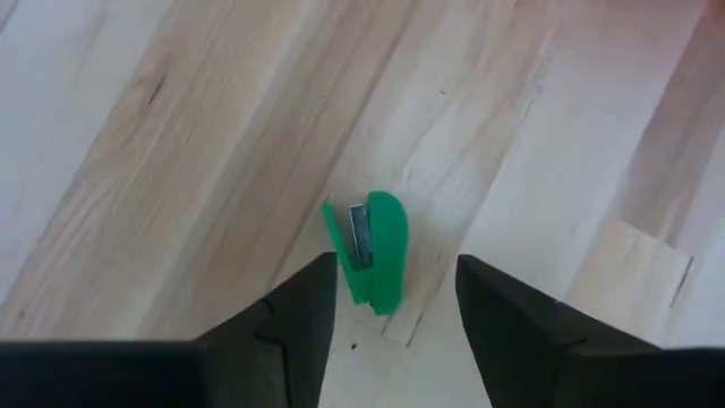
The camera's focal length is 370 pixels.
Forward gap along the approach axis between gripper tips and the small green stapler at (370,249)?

0.4 inches.

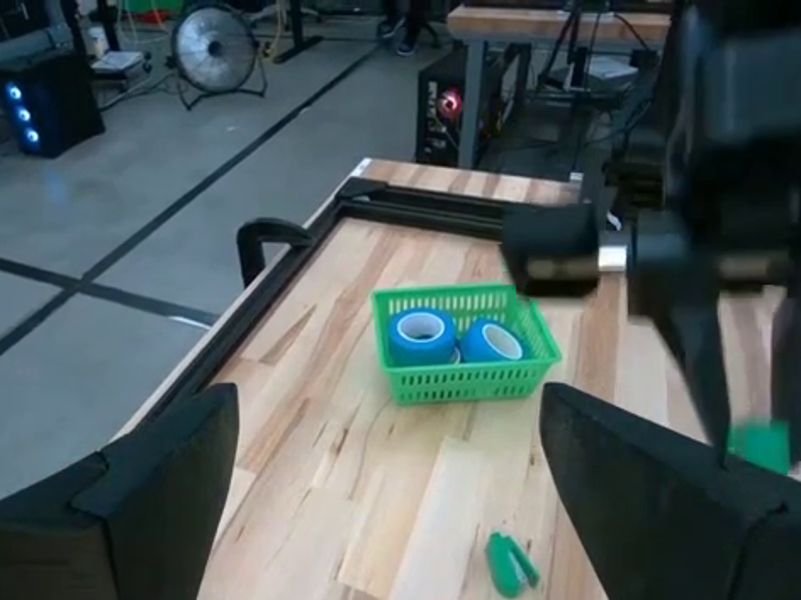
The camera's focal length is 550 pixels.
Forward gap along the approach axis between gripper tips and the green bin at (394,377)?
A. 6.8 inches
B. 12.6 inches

B. 12.6 inches

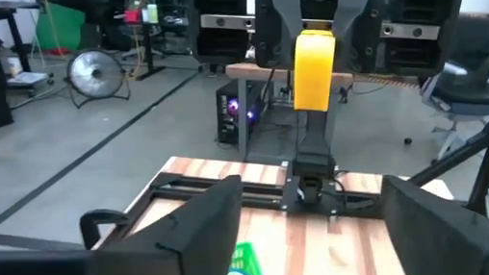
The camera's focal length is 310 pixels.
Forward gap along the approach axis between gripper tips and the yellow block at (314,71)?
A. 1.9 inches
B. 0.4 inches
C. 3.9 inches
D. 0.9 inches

A. 1.9 inches

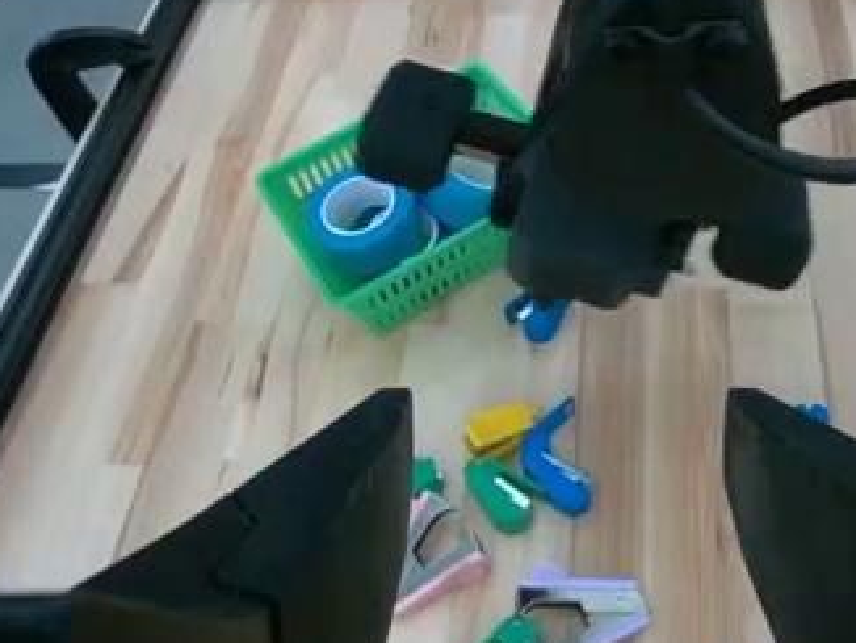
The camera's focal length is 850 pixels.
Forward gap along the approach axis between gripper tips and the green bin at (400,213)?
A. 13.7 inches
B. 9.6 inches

A. 13.7 inches

